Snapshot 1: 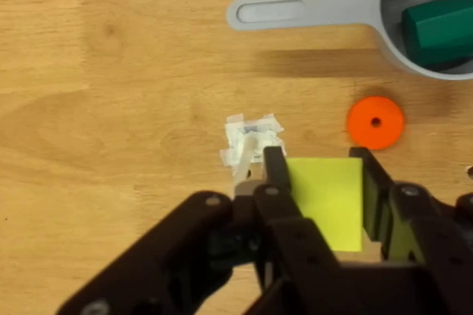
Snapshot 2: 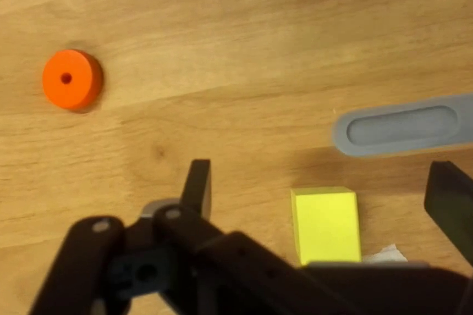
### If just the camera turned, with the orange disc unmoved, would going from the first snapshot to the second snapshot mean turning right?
Yes.

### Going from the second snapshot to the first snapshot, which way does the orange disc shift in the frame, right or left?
Right.

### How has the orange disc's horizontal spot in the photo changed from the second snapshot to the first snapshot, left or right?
Right.

